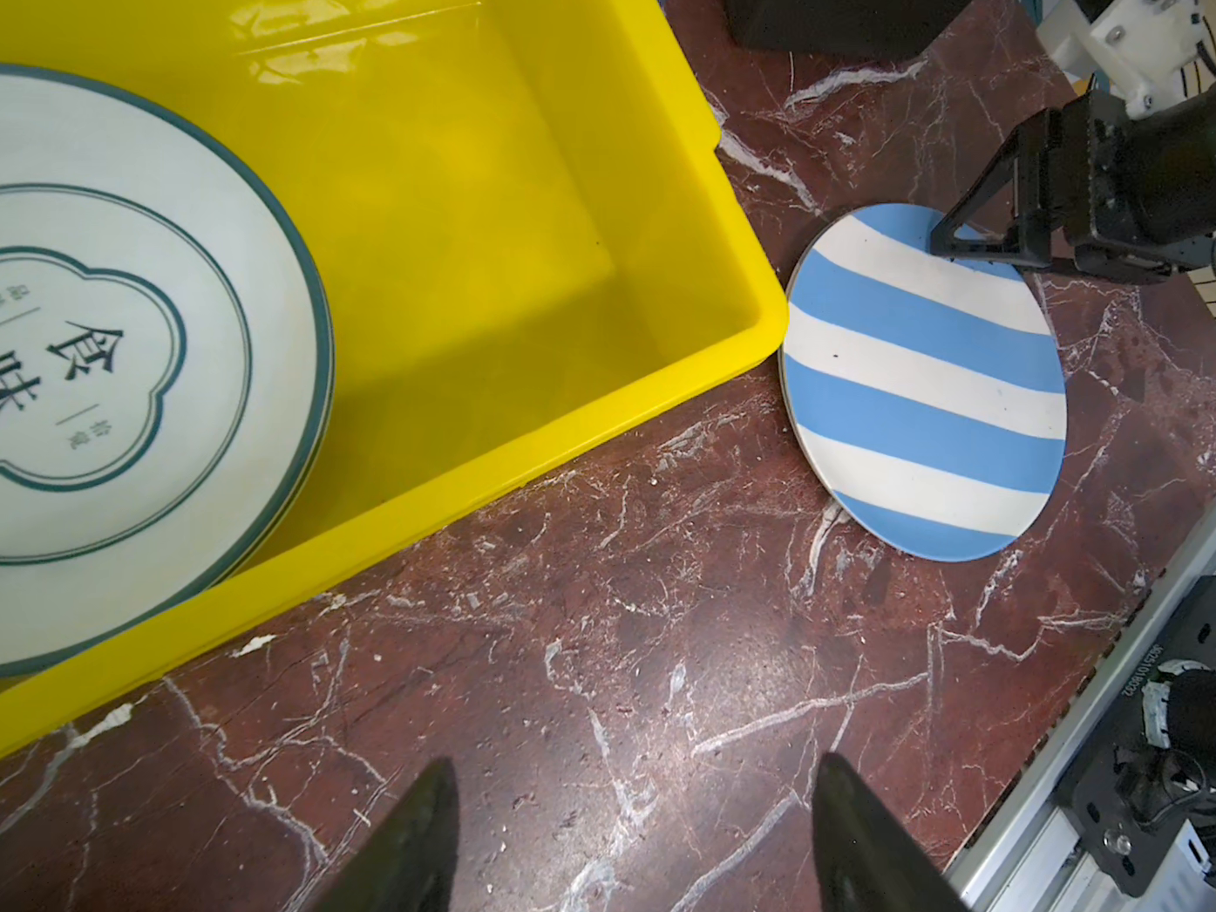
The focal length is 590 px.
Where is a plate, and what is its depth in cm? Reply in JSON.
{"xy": [924, 385], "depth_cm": 35.7}
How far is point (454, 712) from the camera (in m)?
0.258
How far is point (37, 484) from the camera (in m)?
0.206
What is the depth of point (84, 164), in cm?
21.9
